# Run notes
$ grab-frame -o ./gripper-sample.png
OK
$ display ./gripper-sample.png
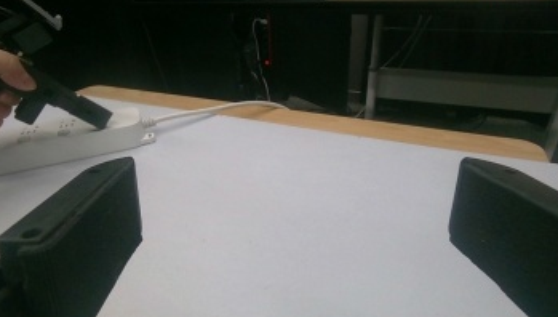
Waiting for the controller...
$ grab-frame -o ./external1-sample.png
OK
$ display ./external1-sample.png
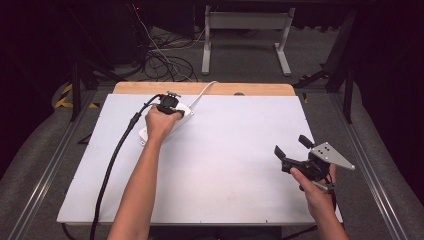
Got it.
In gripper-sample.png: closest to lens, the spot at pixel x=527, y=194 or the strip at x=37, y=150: the spot at pixel x=527, y=194
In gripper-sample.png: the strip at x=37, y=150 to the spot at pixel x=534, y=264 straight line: 44.7 cm
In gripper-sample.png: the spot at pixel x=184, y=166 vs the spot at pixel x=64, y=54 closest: the spot at pixel x=184, y=166
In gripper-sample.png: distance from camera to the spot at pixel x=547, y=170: 35.5 cm
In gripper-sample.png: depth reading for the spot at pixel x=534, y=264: 7.8 cm
